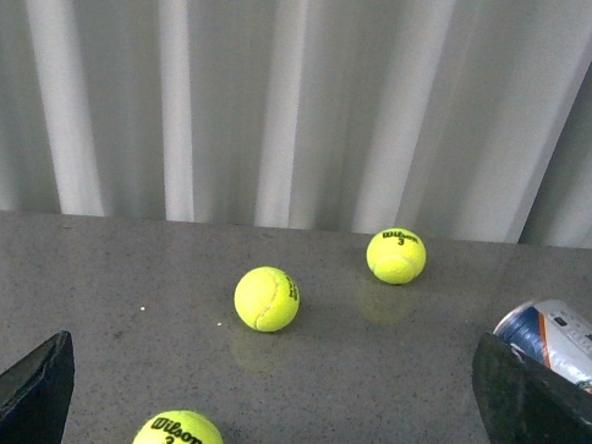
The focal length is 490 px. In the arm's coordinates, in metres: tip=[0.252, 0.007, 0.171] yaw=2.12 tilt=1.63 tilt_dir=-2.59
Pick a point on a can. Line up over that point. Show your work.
Can: at (547, 329)
Spot straight below the gripper: below the image
Error right in the image ≈ 0.254 m
Error up in the image ≈ 0.237 m
Image right, in the arm's axes = (cos(yaw), sin(yaw)) = (cos(2.12), sin(2.12)) = (-0.522, 0.853)
Image up, in the arm's axes = (-sin(yaw), cos(yaw)) = (-0.853, -0.522)
Move = error right × image right + error up × image up = 0.254 × (-0.522, 0.853) + 0.237 × (-0.853, -0.522) = (-0.335, 0.093) m
New position = tip + move = (0.252, 0.007) + (-0.335, 0.093) = (-0.083, 0.100) m
Distance to move = √((-0.335)² + 0.093²) = 0.348 m
Already lined up (within 0.02 m)? 0.348 ≥ 0.02, so no
